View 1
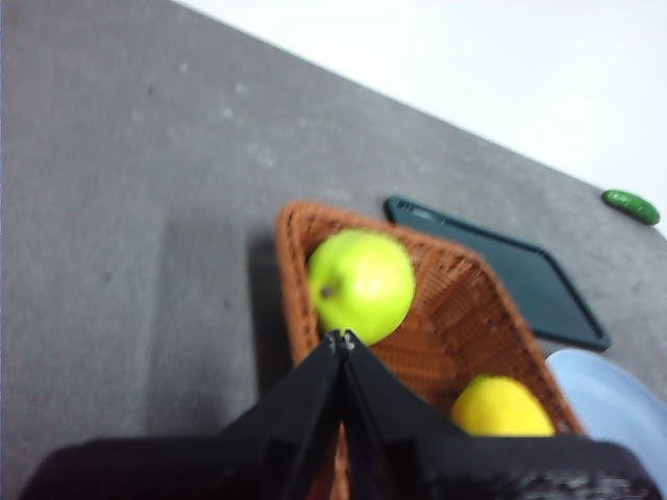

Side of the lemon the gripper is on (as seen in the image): left
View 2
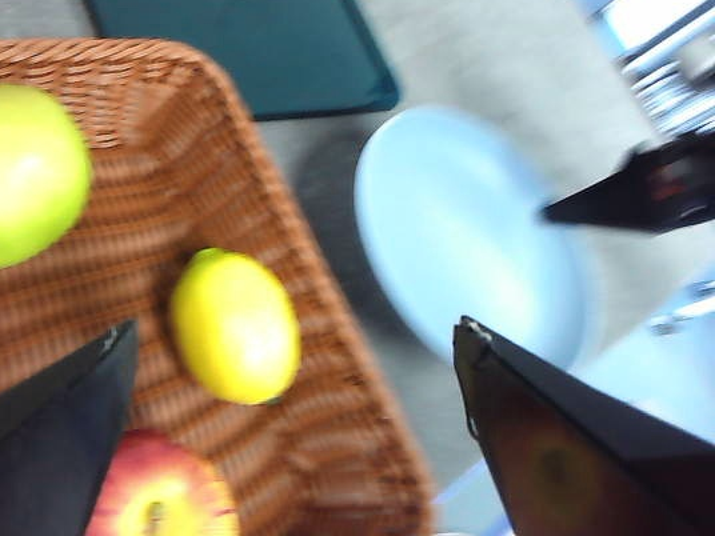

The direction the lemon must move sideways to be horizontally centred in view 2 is right.
